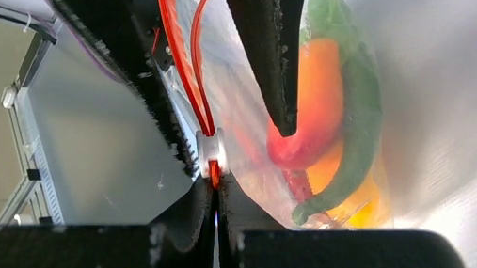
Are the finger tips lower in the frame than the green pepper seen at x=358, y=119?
Yes
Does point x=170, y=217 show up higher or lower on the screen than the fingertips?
Lower
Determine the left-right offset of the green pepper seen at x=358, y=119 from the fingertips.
Right 13.7 centimeters
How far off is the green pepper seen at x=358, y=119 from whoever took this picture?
Around 35.2 centimeters
